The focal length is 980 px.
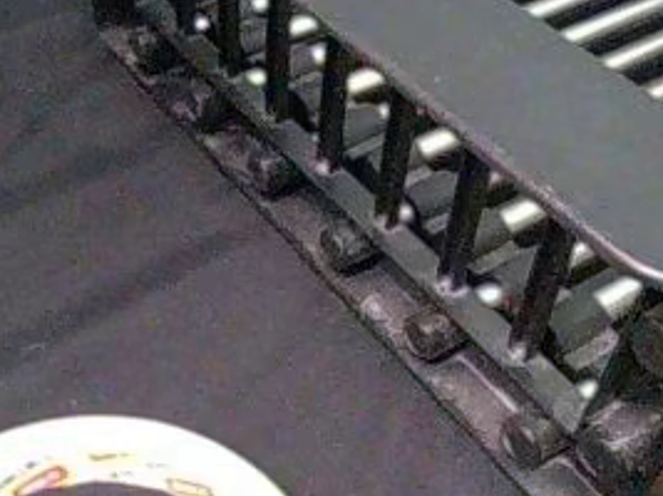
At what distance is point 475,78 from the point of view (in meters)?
0.153

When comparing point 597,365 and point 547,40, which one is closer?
point 547,40

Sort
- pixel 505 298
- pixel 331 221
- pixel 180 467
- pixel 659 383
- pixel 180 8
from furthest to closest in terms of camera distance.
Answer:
1. pixel 180 8
2. pixel 331 221
3. pixel 505 298
4. pixel 180 467
5. pixel 659 383

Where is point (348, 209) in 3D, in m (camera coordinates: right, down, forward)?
(0.004, -0.009, 0.230)

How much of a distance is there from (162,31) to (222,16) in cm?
3.8

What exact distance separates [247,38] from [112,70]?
0.145 ft

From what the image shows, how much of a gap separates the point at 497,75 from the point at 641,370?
0.176ft

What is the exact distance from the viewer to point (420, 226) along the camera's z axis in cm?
23.7

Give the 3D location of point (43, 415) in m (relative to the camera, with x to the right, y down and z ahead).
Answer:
(-0.063, 0.037, 0.208)

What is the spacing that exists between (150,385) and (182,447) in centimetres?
2.7

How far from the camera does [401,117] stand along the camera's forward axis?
20.0 centimetres

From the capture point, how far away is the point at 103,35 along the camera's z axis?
1.008ft

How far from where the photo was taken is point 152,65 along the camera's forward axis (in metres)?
0.291

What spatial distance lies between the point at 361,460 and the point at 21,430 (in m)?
0.071

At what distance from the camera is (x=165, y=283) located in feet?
0.783

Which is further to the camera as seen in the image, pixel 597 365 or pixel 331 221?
pixel 331 221

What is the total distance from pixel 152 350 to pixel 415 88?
0.102m

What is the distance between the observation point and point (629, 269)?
4.95 inches

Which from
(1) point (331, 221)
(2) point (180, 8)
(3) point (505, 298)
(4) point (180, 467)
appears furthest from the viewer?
(2) point (180, 8)

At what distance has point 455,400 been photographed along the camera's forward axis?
21.3 cm

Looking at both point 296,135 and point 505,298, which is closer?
point 505,298

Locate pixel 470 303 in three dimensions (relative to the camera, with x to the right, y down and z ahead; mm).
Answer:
(29, 12, 210)

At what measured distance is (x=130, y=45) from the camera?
29.9 cm
